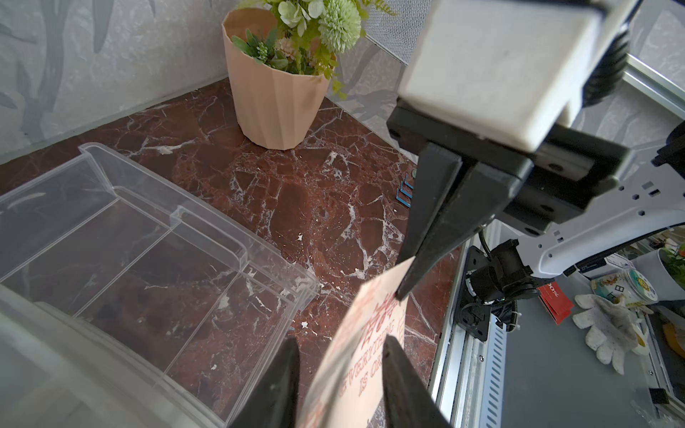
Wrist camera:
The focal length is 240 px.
1. Determine if the end effector, advanced 20cm along its pointing direction, would still be short of the flower pot located at (274, 100). Return JSON.
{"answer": true}
2. Need the left-right offset of the flower pot located at (274, 100) wrt the fingertips. I need it in centimetres. Return JSON. Count right as positive.
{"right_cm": -11.7}
3. Along the gripper frame's vertical axis, how far is the flower pot located at (274, 100) from where the gripper points? I need it in centimetres. Return JSON. Use signs: + is up.
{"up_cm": 6.3}
